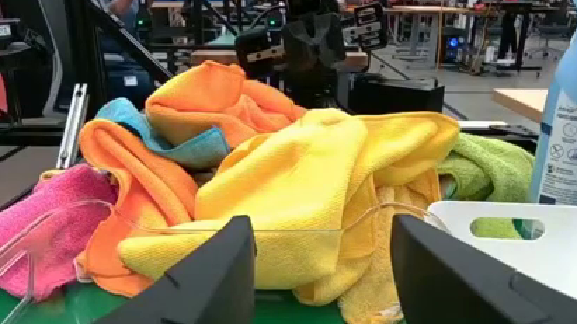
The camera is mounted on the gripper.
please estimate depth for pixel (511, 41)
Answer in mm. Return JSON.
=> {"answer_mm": 5077}
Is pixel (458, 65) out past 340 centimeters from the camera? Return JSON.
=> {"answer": true}
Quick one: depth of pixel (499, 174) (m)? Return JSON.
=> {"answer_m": 0.481}
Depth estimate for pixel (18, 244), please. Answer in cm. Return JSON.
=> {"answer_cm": 38.8}
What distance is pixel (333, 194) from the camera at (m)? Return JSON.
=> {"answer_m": 0.324}
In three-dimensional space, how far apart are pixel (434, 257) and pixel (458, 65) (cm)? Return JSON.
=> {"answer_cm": 563.6}
